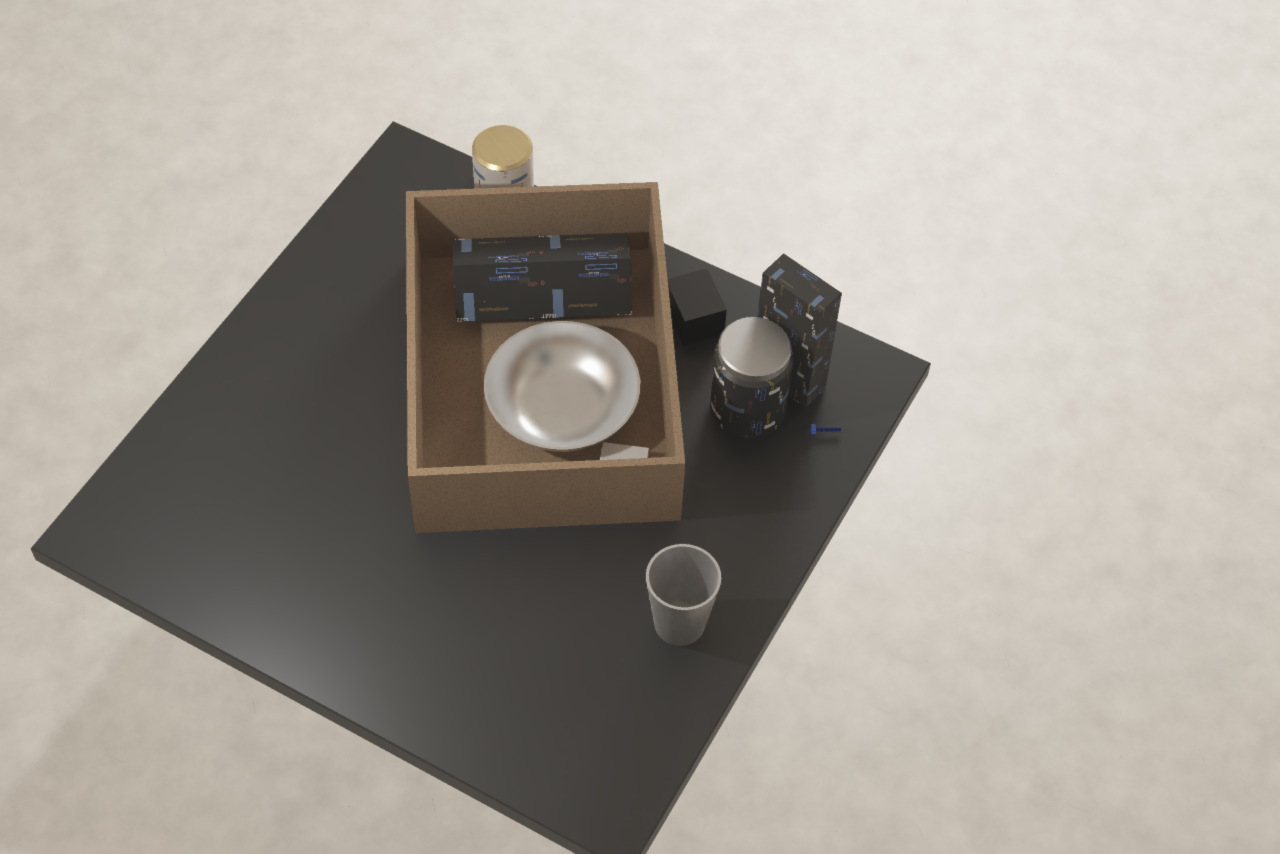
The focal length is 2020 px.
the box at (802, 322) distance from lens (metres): 2.27
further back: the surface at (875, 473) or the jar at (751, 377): surface at (875, 473)
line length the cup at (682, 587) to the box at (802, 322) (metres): 0.33
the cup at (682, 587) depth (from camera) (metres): 2.22
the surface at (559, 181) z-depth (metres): 3.71
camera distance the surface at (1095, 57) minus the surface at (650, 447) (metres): 1.57
